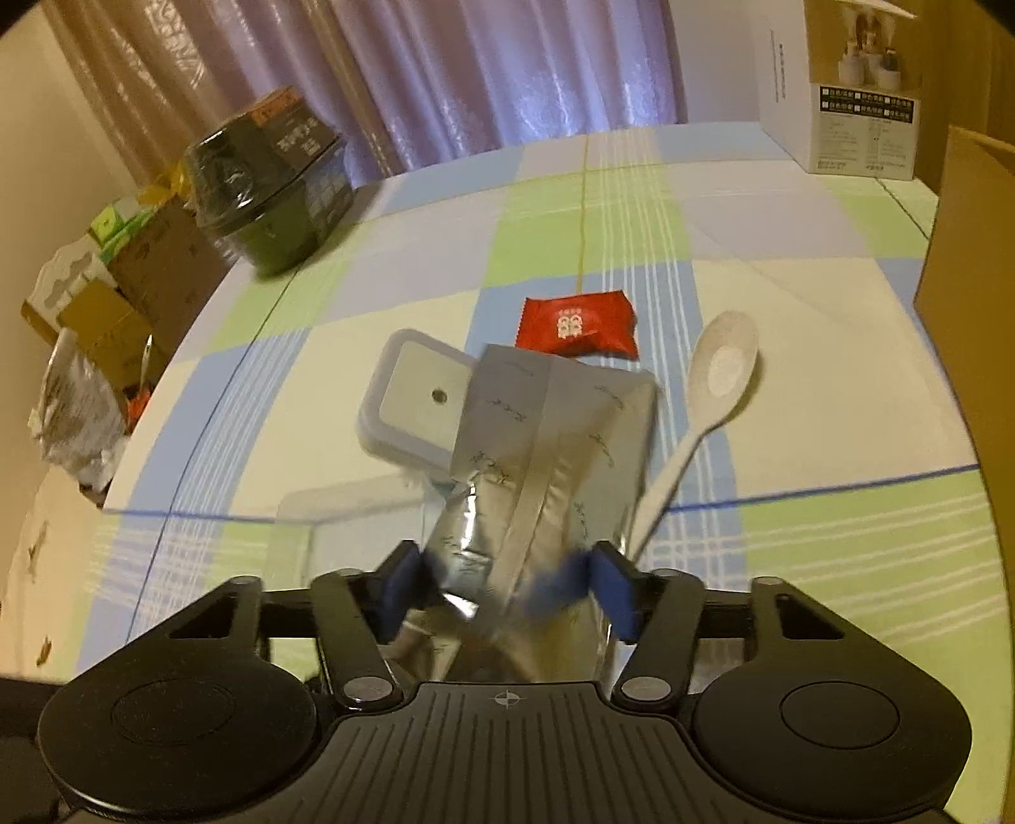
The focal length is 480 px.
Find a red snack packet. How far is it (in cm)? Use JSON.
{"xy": [578, 325], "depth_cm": 25.2}
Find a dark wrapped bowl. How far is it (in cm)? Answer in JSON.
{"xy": [273, 184], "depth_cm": 36.2}
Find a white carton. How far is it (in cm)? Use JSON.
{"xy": [837, 95], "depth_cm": 24.8}
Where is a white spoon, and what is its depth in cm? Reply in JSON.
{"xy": [716, 386], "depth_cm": 22.1}
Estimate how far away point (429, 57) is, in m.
0.974
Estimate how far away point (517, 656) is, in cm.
12.2
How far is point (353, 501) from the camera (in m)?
0.248
